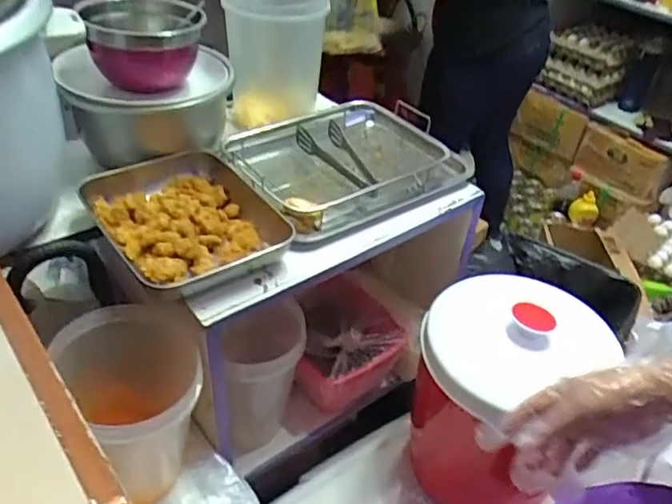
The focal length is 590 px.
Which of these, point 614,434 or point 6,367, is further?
point 614,434

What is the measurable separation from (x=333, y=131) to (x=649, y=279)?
1.201m

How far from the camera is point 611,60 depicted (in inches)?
82.67

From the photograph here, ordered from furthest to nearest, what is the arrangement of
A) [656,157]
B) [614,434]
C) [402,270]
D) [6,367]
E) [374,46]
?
[656,157], [374,46], [402,270], [614,434], [6,367]

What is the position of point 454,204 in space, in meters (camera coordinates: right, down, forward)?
(0.176, -0.071, 0.885)

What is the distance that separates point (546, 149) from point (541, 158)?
0.036m

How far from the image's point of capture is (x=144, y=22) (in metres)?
0.949

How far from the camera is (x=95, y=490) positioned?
0.358 metres

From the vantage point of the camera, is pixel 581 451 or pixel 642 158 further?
pixel 642 158

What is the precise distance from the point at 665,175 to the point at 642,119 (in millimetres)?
257

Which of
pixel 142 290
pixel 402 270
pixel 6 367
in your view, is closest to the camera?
pixel 6 367

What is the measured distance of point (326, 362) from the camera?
93.0cm

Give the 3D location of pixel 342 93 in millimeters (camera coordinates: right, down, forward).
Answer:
(19, -450, 1681)

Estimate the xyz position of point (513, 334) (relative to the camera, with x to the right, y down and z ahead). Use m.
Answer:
(0.238, 0.111, 0.798)

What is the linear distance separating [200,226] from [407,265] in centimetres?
42.0

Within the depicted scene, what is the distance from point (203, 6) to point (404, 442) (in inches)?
30.44

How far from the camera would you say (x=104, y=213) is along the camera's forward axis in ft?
2.566

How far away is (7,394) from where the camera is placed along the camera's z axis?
432mm

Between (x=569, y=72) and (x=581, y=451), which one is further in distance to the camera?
(x=569, y=72)

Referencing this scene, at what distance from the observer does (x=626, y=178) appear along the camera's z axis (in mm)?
2065

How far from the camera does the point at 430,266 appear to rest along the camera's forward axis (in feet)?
3.489

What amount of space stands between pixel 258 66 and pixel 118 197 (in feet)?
1.025

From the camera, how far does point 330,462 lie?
99.7cm
